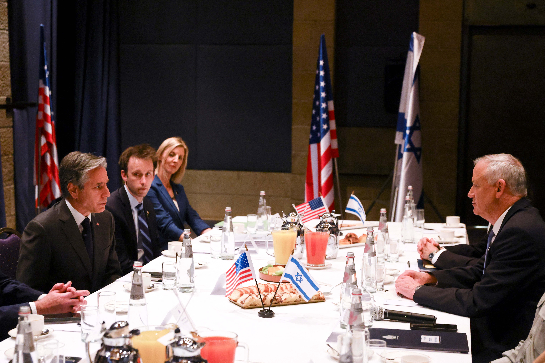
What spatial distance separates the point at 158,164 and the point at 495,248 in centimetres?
260

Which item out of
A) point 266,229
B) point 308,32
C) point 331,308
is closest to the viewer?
point 331,308

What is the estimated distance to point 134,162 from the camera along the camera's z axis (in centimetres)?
331

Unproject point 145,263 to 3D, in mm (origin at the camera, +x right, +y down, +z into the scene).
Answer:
(-786, 511, 3357)

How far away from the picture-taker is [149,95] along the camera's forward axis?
20.1 feet

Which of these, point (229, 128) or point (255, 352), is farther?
point (229, 128)

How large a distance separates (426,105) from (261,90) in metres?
1.76

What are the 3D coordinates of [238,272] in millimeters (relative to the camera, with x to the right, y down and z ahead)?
(-124, 332, 1974)

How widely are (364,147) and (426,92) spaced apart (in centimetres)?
84

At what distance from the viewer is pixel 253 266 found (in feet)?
6.77

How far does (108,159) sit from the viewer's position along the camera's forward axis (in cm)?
585

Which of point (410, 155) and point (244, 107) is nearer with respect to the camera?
point (410, 155)

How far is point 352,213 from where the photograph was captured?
545 cm

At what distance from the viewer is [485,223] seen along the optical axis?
5.68 metres

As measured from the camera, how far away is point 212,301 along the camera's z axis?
208 cm

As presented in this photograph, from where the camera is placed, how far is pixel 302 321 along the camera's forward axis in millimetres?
1854

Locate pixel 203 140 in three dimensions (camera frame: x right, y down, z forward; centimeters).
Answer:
(-78, -46, 608)

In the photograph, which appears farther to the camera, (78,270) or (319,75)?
(319,75)

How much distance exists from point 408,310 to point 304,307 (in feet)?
1.27

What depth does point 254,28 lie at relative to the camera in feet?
19.2

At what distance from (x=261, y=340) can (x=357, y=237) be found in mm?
1623

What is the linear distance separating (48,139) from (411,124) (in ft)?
10.5

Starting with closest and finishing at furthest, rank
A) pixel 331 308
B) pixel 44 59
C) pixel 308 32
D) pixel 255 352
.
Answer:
pixel 255 352 < pixel 331 308 < pixel 44 59 < pixel 308 32
